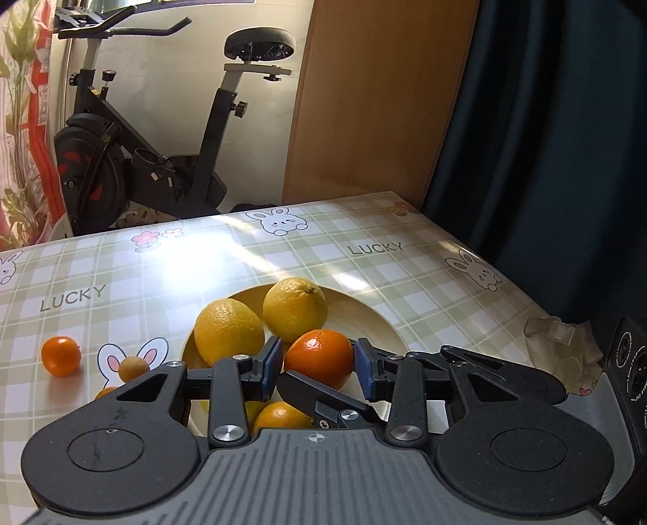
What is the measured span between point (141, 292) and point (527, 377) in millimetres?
335

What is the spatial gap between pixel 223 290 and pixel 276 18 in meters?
1.042

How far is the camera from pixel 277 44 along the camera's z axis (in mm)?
624

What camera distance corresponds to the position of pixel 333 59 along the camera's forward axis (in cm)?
45.2

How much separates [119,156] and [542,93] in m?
1.181

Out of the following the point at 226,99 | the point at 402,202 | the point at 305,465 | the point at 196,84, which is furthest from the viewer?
the point at 196,84

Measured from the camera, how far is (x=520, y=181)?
1.399ft

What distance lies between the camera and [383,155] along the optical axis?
57.2cm

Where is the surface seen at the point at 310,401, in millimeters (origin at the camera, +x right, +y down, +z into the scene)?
(-3, 53, 116)

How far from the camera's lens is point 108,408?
60 millimetres

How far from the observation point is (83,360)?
7.94 inches

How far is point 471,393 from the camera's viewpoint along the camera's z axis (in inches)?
2.77

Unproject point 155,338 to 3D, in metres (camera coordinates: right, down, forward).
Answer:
(-0.147, 0.060, 0.242)

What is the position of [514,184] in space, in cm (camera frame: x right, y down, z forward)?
(35.0, -15.6, 44.3)

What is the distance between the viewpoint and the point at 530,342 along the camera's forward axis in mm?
296

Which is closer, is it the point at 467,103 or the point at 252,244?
the point at 252,244

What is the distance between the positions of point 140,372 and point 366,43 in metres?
0.588

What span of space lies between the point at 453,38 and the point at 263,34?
44.7cm

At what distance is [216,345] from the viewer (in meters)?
0.204

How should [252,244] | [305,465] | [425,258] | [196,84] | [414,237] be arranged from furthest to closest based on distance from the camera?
[196,84]
[414,237]
[425,258]
[252,244]
[305,465]

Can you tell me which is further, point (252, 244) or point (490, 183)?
point (490, 183)

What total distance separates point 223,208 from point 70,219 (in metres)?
0.673

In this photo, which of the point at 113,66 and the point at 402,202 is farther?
the point at 113,66
